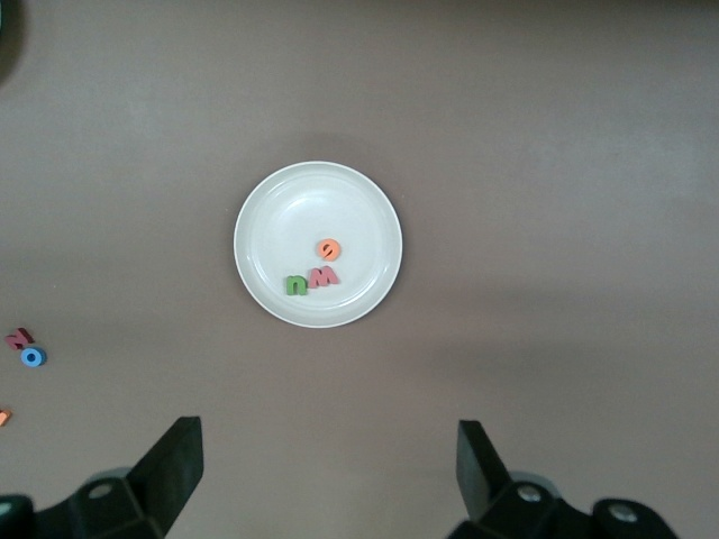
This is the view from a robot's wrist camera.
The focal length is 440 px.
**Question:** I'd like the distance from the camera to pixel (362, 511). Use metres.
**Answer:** Maybe 0.605 metres.

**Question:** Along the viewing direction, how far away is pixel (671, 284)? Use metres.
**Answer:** 0.555 metres, roughly.

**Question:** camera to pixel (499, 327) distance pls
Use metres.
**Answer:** Roughly 0.561 metres from the viewpoint.

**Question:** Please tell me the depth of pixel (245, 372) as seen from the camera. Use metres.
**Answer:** The depth is 0.566 metres.

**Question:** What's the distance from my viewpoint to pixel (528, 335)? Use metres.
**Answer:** 0.563 metres or so.

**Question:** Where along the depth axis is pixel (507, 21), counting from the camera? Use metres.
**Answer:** It's roughly 0.496 metres from the lens.

